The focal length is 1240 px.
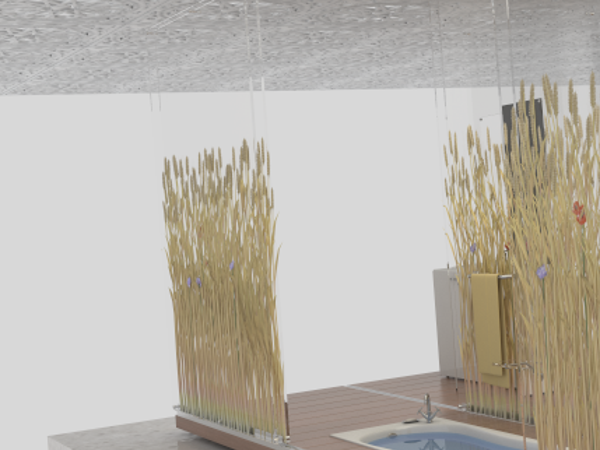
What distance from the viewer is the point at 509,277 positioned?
690 centimetres

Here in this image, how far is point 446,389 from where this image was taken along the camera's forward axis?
8521 millimetres

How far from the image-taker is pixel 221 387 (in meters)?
7.73

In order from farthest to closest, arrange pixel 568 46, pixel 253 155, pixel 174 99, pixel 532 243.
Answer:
pixel 174 99 → pixel 253 155 → pixel 532 243 → pixel 568 46

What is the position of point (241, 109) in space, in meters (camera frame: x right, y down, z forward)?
(-0.33, -0.66, 7.12)

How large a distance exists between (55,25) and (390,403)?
3.77m

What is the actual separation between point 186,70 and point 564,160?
400cm

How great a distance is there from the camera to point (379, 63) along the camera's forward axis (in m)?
13.0

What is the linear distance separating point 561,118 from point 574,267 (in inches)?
21.0

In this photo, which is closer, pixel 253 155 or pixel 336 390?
pixel 253 155

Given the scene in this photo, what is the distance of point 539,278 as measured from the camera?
4.53 metres

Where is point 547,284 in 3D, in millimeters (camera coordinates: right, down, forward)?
(906, 219, 4486)

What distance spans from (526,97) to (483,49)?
258 cm

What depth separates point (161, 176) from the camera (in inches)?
336

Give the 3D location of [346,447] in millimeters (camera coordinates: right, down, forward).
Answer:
(252, 1208, 6747)

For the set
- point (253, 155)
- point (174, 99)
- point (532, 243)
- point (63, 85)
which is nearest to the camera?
point (532, 243)

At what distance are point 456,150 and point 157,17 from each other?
292cm

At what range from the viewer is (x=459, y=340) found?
7.52m

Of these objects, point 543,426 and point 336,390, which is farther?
point 336,390

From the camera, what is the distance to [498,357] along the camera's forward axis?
697cm

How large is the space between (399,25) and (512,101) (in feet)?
19.2

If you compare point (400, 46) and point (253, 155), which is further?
point (400, 46)

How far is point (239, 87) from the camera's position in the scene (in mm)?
7117
